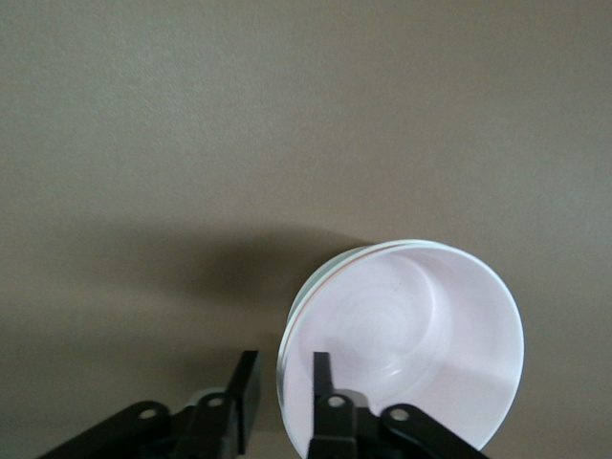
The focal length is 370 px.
(1) Can you tell how far the spot at (207, 202) is from the camera (inches)?
Solution: 7.1 inches.
(2) Can you tell how far the spot at (319, 416) is from the camera (inches)?
Solution: 4.3 inches.
(3) Can you tell how far the spot at (30, 219) is from the camera (inches)?
Solution: 6.6 inches.
(4) Can you tell how far the spot at (229, 117) is from the camera (inches)?
Solution: 6.9 inches.
(5) Can you tell how far the spot at (385, 143) is from the camera (inches)?
Solution: 7.7 inches.
(6) Can you tell how far the spot at (286, 41) is from the camera (inches)?
Solution: 6.9 inches.
(7) What's the range from the camera to the spot at (54, 96) (inches)?
Solution: 6.3 inches.
